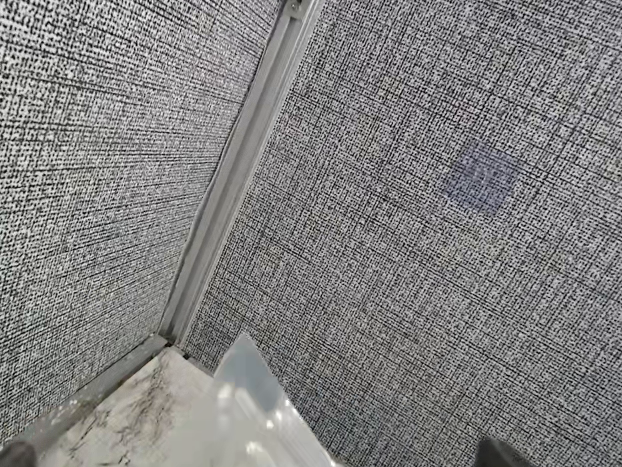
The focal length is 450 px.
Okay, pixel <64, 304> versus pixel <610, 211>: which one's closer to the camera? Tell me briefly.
That would be pixel <64, 304>.
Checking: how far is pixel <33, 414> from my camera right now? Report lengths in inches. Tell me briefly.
The camera is 15.3 in from pixel <33, 414>.
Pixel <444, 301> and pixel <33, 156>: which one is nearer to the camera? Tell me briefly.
Pixel <33, 156> is nearer the lens.
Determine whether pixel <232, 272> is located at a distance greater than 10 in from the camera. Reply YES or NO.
YES.
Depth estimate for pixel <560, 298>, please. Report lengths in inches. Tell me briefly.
21.3 in or so.
